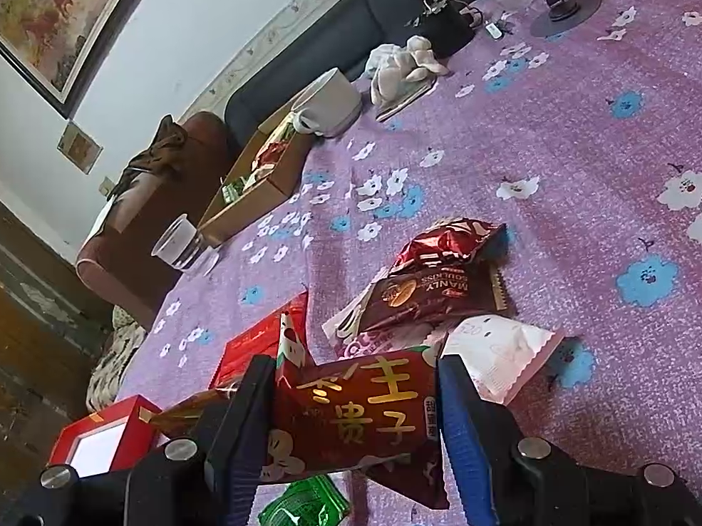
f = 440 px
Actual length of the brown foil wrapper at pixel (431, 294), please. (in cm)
approximately 7.1 centimetres

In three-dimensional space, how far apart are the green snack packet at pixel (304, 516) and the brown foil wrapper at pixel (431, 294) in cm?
approximately 11.9 centimetres

